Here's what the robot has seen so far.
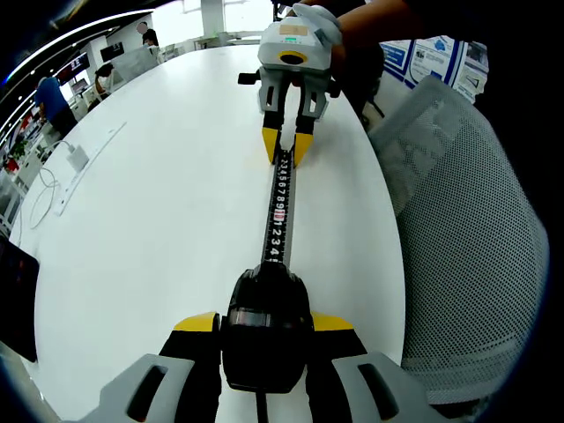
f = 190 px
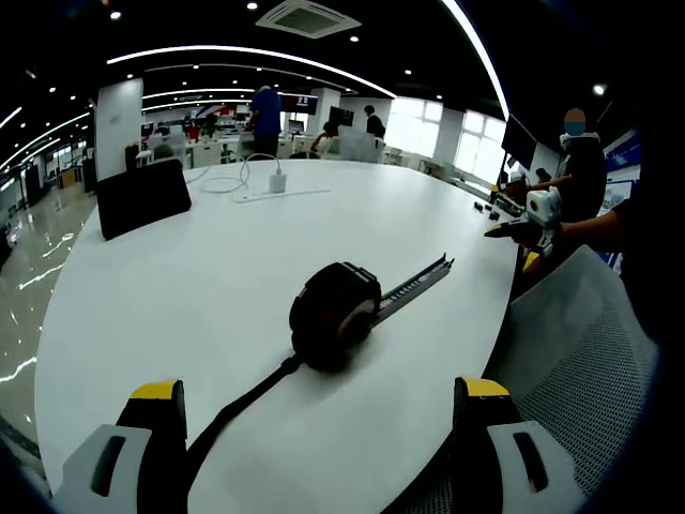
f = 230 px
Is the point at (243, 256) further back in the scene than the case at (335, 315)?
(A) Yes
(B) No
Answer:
A
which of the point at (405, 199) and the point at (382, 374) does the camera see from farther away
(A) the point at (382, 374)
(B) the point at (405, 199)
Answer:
B
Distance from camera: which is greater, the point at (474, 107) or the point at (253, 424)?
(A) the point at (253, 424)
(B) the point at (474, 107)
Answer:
B
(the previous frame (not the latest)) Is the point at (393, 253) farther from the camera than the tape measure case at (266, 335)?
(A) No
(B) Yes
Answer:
B
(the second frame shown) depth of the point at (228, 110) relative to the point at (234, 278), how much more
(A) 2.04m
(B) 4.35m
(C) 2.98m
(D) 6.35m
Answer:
B
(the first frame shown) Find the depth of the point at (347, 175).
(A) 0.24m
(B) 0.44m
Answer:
A
